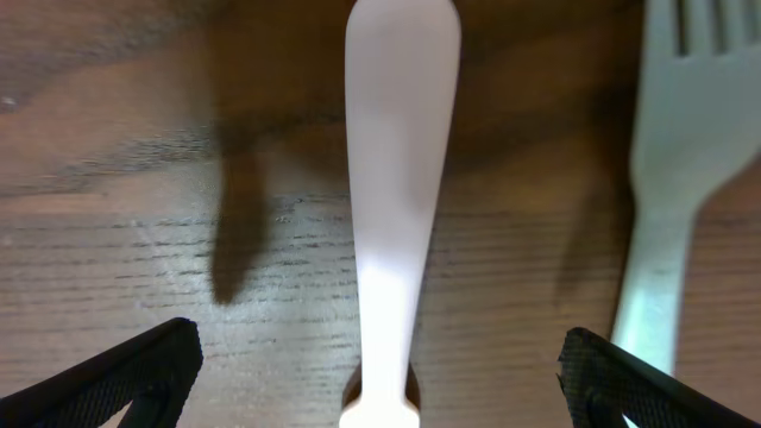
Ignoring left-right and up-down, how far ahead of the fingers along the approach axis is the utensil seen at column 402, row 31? Roughly 0.8 cm.
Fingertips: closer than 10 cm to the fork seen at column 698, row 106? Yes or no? Yes
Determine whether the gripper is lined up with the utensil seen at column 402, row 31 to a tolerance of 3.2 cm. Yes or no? No
